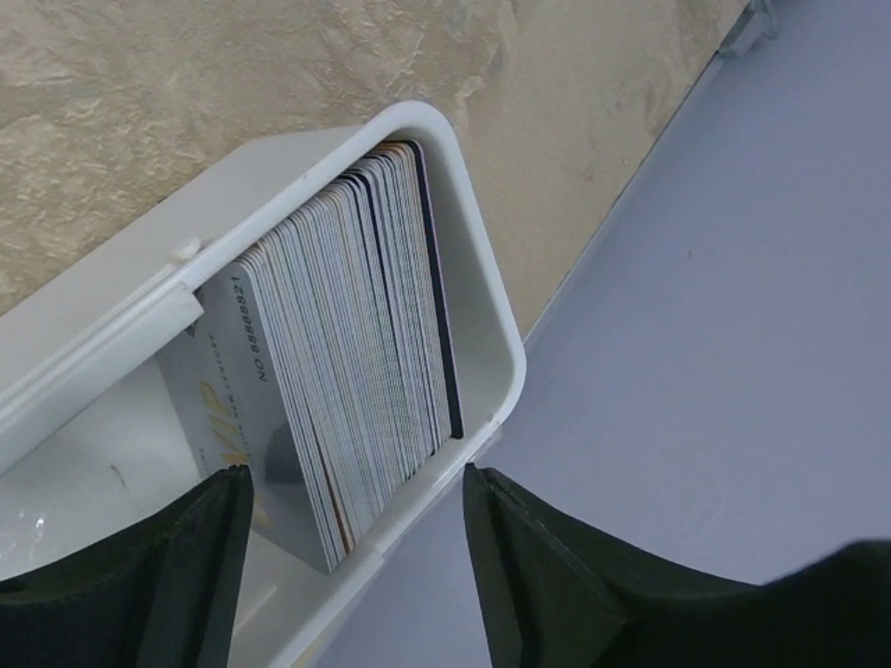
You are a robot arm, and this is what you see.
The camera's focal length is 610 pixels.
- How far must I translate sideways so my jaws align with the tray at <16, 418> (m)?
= left: 0.053
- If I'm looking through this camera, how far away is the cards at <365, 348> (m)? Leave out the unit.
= 0.143
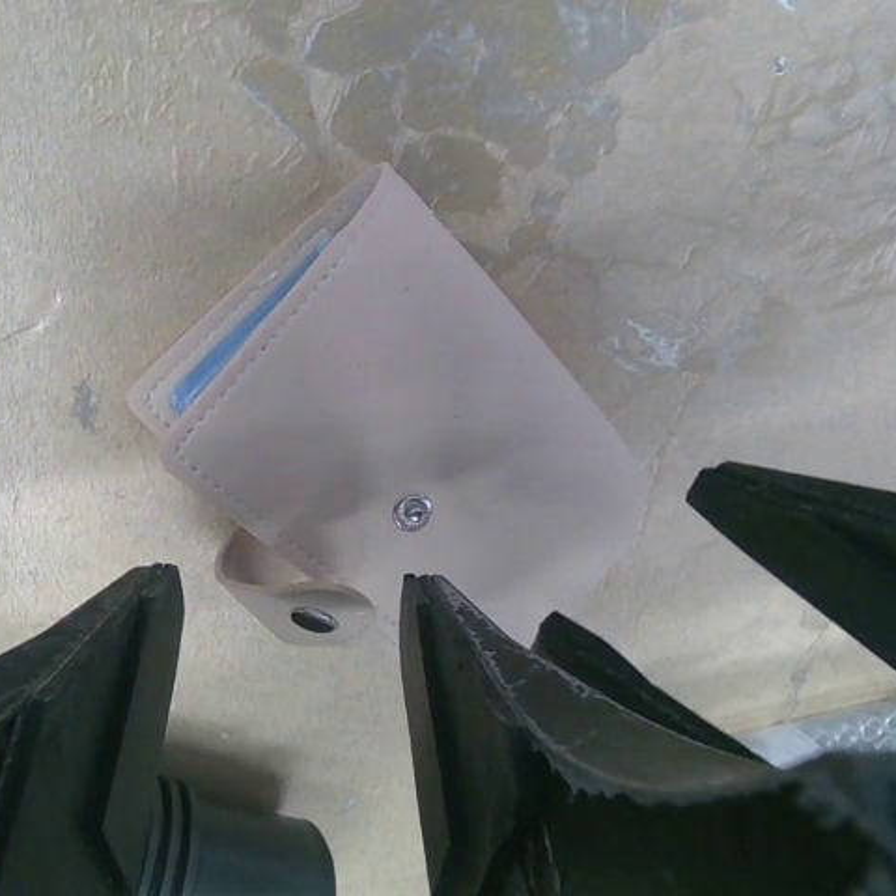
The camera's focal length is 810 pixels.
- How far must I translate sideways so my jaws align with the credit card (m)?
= left: 0.016
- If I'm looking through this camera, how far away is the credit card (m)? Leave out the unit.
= 0.166
